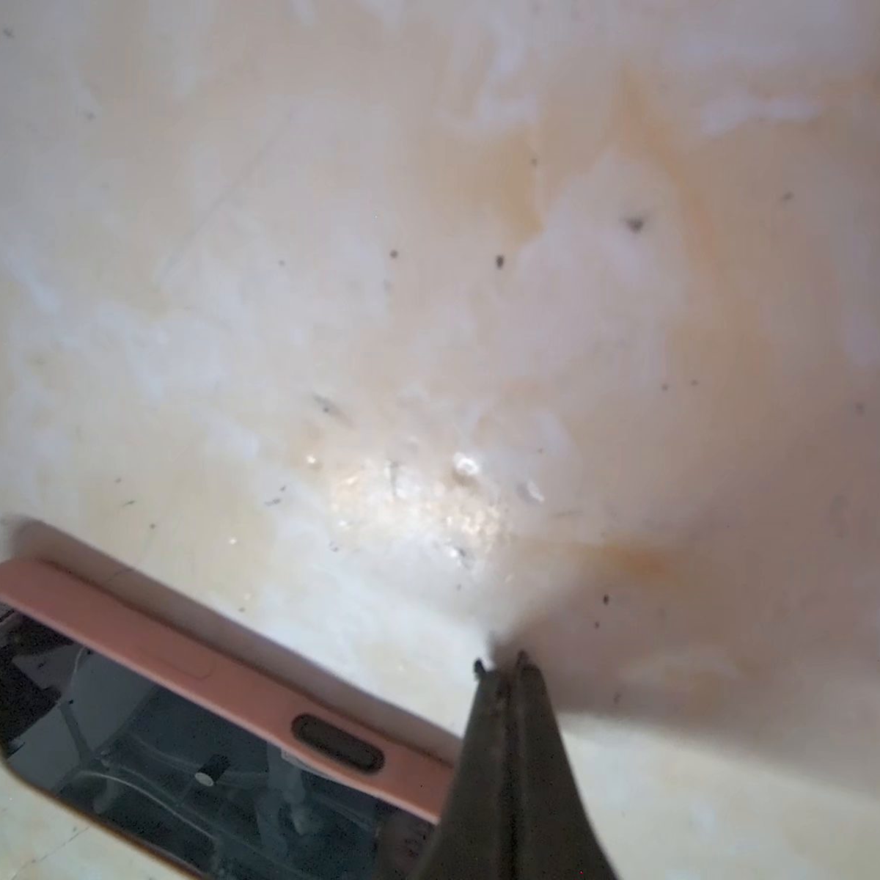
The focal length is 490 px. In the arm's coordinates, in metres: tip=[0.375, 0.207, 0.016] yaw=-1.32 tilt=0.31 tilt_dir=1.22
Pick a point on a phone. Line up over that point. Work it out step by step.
Phone: at (195, 756)
Where the gripper would land: (510, 694)
Error right in the picture: about -0.078 m
Error up in the picture: about -0.031 m
Picture right, in the arm's axes = (cos(yaw), sin(yaw)) = (cos(-1.32), sin(-1.32)) = (0.248, -0.969)
Picture up, in the arm's axes = (-sin(yaw), cos(yaw)) = (0.969, 0.248)
Move = error right * picture right + error up * picture up = -0.078 * (0.248, -0.969) + (-0.031) * (0.969, 0.248) = (-0.049, 0.068) m
New position = tip + move = (0.375, 0.207) + (-0.049, 0.068) = (0.326, 0.275) m
Length of the move = sqrt((-0.049)^2 + 0.068^2) = 0.084 m
Lined up to begin with (within 0.02 m)? 0.084 >= 0.02, so no
